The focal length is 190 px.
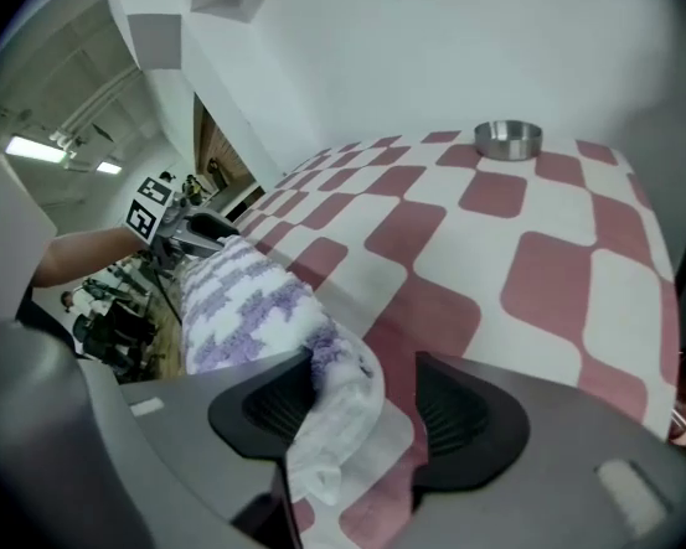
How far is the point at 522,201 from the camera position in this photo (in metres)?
0.125

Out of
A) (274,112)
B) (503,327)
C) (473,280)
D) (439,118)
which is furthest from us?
(274,112)

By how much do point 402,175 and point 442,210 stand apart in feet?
0.370

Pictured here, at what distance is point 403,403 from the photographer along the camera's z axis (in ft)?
0.315

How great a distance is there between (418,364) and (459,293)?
0.205ft

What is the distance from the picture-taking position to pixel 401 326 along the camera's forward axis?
0.125 m

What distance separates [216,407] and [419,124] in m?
0.538

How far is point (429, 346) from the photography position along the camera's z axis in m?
0.108

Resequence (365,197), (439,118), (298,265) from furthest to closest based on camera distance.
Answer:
(439,118) > (365,197) > (298,265)

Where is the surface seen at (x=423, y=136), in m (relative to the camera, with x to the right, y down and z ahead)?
(0.163, -0.286, 0.306)

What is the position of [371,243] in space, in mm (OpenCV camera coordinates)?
(29, -32, 188)

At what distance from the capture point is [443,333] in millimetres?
108

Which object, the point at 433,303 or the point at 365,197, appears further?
the point at 365,197

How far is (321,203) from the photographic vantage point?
11.94 inches

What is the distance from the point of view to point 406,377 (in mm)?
105

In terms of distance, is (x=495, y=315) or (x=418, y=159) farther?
(x=418, y=159)

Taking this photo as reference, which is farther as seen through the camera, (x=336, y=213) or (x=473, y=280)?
(x=336, y=213)

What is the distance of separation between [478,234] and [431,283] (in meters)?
0.063

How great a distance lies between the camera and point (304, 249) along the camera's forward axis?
0.241 meters

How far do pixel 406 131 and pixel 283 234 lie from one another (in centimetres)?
38.9

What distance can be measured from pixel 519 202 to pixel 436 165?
0.448 ft

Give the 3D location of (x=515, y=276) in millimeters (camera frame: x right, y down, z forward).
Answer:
(121, 4, 100)

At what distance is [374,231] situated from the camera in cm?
19.9
